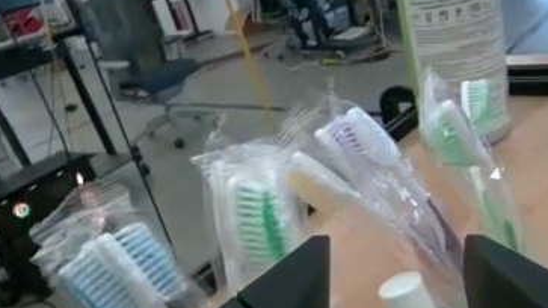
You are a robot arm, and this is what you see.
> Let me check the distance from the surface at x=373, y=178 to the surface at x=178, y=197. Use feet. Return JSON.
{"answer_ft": 8.7}
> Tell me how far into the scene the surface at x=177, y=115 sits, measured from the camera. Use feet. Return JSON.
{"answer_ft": 13.2}
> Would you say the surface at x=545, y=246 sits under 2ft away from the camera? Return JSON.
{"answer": true}
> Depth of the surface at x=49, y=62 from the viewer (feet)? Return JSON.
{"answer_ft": 10.1}
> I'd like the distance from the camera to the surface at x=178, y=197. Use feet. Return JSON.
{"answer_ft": 9.2}
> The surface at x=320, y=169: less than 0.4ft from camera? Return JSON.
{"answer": false}
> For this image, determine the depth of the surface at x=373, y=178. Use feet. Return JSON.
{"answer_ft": 0.7}
